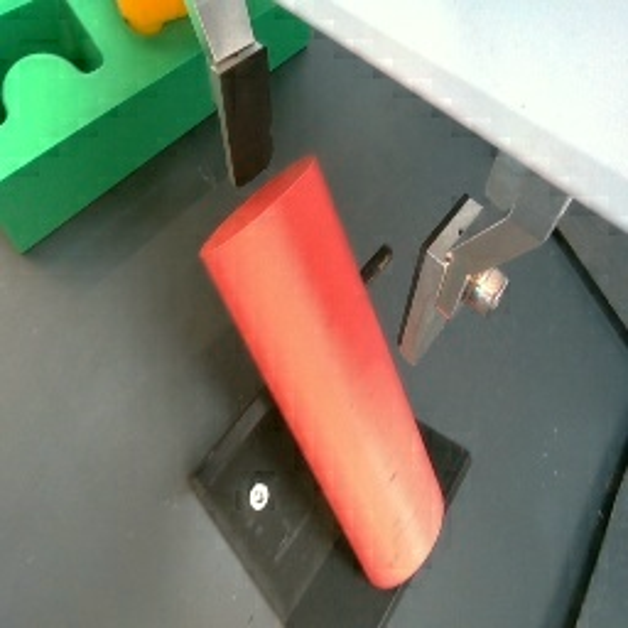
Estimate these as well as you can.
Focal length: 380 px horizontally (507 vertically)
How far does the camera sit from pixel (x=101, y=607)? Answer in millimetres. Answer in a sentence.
Pixel (x=101, y=607) lies at roughly 183 mm from the camera.
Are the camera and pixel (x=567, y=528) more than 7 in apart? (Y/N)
Y.
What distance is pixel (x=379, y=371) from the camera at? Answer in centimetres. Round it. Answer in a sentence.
Seen from the camera, pixel (x=379, y=371) lies at a depth of 16 cm.
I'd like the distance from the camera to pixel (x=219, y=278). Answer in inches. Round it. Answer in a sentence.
Along the camera's viewing axis, pixel (x=219, y=278) is 5 in out.
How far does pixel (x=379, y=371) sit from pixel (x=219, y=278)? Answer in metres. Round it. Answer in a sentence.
From pixel (x=219, y=278) to pixel (x=379, y=371) it is 0.07 m.
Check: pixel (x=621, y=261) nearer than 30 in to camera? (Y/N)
Y.
